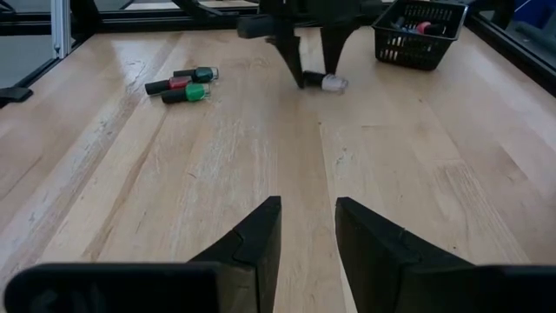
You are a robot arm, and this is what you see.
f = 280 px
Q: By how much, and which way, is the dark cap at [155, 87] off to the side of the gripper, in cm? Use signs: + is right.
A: -17.9
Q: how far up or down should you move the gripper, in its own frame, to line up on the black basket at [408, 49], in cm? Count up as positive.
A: 6.1
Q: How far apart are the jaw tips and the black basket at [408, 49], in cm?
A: 37.2
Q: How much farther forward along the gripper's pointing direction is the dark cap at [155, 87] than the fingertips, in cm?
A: 28.8
